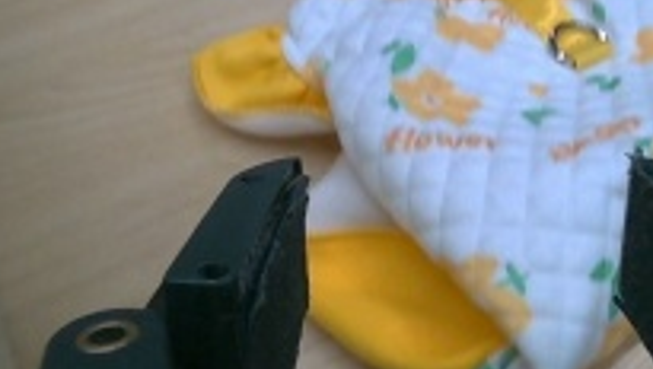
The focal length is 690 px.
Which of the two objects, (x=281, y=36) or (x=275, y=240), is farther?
(x=281, y=36)

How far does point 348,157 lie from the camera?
21.7 centimetres

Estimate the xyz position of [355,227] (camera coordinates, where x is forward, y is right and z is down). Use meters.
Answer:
(0.211, 0.009, 0.013)

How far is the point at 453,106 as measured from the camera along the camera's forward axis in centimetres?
21.1

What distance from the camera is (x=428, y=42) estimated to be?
0.758 ft

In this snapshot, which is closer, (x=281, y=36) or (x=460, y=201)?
(x=460, y=201)

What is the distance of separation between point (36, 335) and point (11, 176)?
6.2cm

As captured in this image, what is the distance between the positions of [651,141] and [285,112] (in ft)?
0.394

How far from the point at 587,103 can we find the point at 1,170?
0.637 ft

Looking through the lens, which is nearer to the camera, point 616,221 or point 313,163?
point 616,221

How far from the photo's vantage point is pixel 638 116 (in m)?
0.191

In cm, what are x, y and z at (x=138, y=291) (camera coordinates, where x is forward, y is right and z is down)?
(21.3, -5.5, 3.2)

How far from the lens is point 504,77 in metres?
0.228

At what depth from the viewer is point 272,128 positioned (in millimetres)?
245

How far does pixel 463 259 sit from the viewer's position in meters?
0.173

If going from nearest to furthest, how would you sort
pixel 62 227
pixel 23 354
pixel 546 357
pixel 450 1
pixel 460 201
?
pixel 546 357 < pixel 460 201 < pixel 23 354 < pixel 62 227 < pixel 450 1

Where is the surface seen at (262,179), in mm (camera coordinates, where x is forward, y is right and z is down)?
(96, -8, -1)

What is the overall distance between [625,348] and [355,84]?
0.114 meters

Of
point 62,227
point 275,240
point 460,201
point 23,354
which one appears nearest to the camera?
point 275,240

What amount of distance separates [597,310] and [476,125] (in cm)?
6.5

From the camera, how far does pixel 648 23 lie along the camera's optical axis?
0.791 feet

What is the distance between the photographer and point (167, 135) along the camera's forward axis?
25.0 cm

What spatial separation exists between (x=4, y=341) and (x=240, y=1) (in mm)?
161
